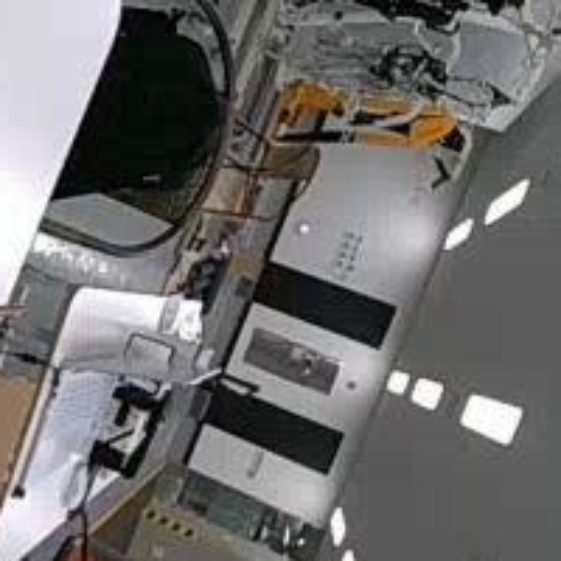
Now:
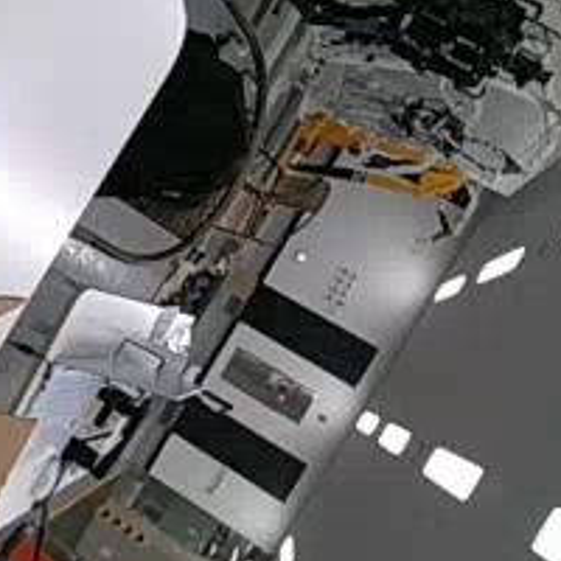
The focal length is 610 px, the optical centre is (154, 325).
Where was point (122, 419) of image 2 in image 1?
[142, 415]
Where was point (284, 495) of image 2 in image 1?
[326, 467]
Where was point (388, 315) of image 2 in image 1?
[401, 271]
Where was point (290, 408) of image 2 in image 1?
[317, 380]
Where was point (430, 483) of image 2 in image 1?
[470, 433]
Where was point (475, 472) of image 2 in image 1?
[514, 414]
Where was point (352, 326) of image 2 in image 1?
[366, 289]
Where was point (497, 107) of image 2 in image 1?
[476, 40]
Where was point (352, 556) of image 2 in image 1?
[403, 518]
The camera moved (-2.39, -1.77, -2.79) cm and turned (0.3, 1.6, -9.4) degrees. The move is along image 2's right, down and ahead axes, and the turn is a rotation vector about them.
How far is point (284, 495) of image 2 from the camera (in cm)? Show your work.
In image 1: (326, 467)
Lens distortion: small
With the camera's turn undone = (326, 467) rotated by (-0.3, -1.6, 9.4) degrees = (283, 494)
Parallax in x = 283 − 284 = -1 px, too small to triangulate
Depth ≈ 949.4 cm
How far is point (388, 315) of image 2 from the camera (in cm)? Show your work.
In image 1: (401, 271)
Lens distortion: small
With the camera's turn undone = (401, 271) rotated by (-0.3, -1.6, 9.4) degrees = (387, 314)
Parallax in x = 387 − 388 = -1 px, too small to triangulate
Depth ≈ 937.3 cm
